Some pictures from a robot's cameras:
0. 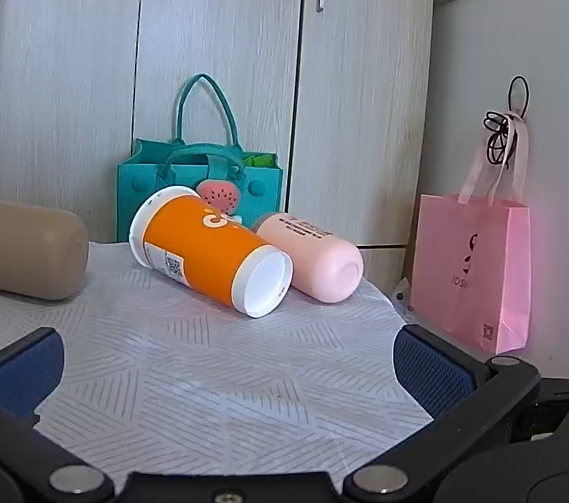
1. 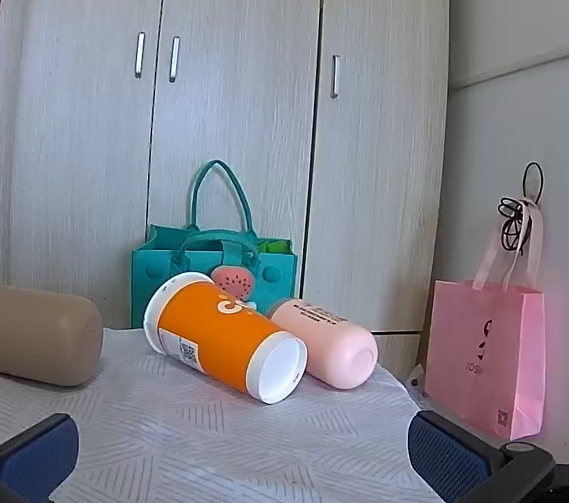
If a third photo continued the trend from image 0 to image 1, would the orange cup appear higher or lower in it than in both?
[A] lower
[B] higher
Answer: A
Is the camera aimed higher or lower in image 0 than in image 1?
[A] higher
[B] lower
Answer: B
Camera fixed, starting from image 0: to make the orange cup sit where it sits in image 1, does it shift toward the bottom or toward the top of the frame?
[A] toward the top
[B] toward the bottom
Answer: B
